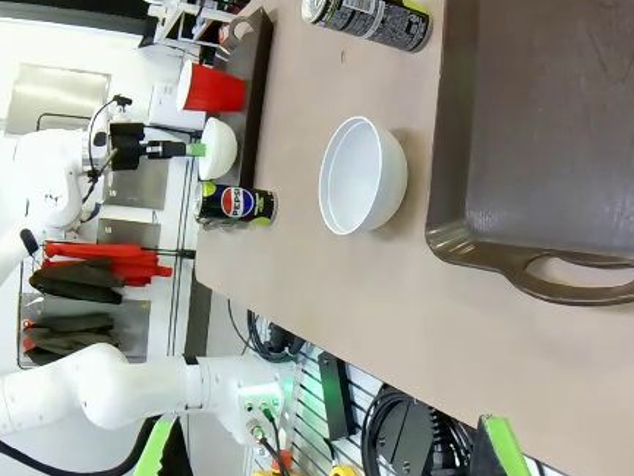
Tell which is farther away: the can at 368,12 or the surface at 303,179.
The surface at 303,179
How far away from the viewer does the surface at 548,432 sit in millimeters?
316 millimeters
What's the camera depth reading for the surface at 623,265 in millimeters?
279 millimeters
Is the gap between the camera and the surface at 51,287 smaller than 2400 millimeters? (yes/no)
No
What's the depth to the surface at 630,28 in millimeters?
279 millimeters
